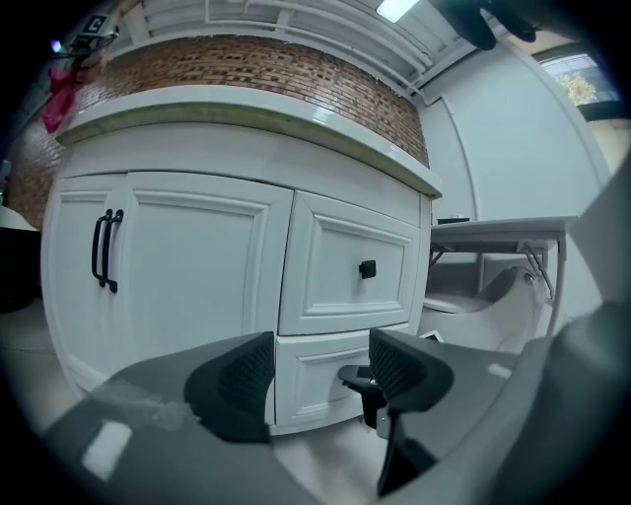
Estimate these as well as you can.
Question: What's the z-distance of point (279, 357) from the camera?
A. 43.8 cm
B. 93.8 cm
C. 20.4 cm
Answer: C

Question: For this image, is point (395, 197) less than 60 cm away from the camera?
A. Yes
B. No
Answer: A

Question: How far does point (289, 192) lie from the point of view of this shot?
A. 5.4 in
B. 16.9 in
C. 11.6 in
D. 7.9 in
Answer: D

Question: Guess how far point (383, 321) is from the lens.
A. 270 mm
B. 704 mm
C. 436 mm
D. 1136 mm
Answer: A

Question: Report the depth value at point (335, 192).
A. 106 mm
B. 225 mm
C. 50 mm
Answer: B

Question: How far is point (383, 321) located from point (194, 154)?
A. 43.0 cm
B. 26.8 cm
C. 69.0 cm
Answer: A

